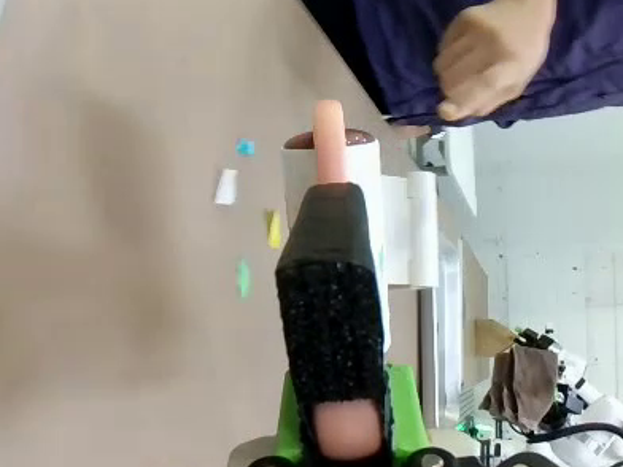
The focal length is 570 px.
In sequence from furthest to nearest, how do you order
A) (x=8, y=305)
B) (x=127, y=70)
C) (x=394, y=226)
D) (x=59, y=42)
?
(x=394, y=226) > (x=127, y=70) > (x=59, y=42) > (x=8, y=305)

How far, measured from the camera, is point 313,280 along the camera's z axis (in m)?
0.096

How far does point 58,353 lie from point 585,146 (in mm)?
4147

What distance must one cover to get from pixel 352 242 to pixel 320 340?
1.9 centimetres

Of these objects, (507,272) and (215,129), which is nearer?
(215,129)

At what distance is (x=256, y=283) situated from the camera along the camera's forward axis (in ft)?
1.291

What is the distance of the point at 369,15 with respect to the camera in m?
0.736

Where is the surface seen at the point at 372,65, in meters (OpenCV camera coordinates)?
(0.085, -0.240, 0.793)

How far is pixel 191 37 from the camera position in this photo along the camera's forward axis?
33.0cm

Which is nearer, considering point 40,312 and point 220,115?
point 40,312

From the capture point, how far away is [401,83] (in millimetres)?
812

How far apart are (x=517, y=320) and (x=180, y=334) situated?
3.808 metres

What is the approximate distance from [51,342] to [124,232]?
0.069 m

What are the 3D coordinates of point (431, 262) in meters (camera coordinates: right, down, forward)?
(0.109, 0.026, 0.513)

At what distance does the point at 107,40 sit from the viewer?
260 millimetres

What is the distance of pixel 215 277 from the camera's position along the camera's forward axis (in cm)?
34.3

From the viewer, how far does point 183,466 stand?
0.295m
